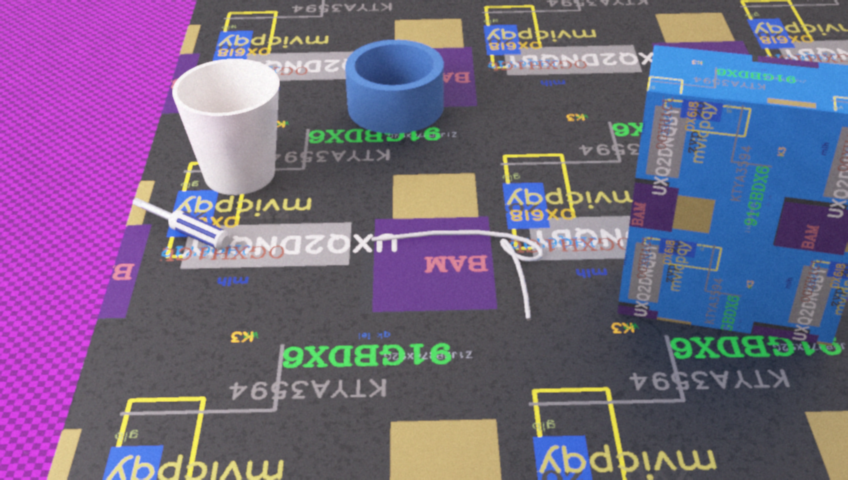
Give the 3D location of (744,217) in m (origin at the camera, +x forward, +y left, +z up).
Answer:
(0.744, -0.222, 0.016)

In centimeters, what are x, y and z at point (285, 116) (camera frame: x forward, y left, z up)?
(104.9, 13.5, 12.0)

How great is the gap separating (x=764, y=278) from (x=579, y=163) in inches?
9.89

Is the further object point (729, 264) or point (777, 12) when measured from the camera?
point (777, 12)

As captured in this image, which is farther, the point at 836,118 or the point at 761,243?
the point at 761,243

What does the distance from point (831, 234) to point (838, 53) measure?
45.7 cm

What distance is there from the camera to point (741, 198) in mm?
735

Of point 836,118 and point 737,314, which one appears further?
point 737,314

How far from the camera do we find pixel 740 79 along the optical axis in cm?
70.8

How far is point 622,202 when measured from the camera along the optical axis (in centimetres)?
93.6

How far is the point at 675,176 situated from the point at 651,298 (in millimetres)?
115

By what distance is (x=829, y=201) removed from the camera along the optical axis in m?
0.720

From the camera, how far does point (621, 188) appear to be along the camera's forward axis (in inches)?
37.44

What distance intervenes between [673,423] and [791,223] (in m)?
0.160

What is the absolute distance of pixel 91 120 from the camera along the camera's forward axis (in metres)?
2.296

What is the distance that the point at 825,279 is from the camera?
761mm

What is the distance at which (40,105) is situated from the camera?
234.5 cm
